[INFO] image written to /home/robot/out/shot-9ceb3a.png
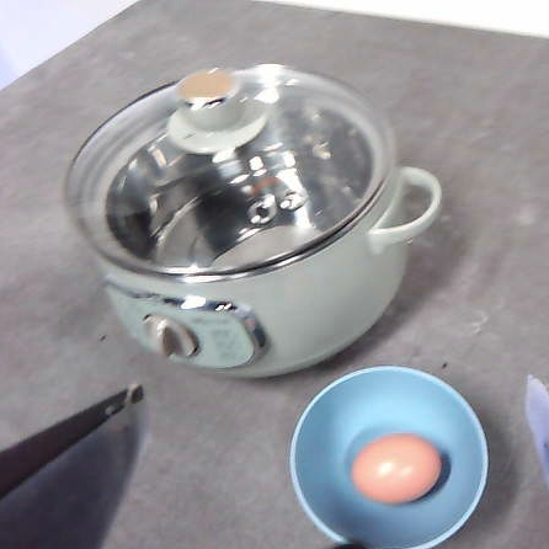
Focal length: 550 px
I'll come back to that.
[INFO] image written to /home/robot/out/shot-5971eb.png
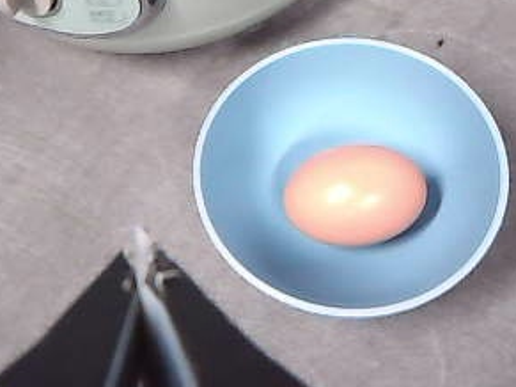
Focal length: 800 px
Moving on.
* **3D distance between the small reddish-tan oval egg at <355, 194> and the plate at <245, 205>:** 0.048 metres.
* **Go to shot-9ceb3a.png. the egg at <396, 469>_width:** 0.057 metres.
